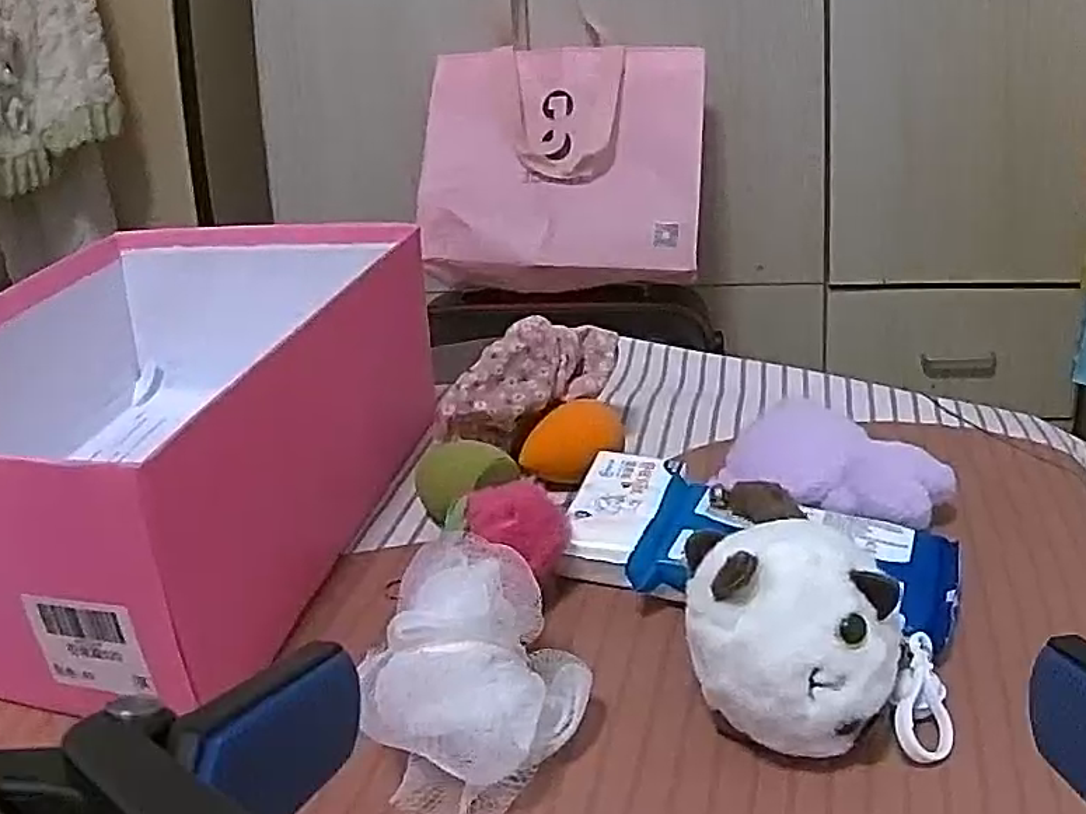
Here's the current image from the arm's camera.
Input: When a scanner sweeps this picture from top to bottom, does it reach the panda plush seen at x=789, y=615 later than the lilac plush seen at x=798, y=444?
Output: yes
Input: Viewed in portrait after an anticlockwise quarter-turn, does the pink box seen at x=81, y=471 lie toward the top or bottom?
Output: bottom
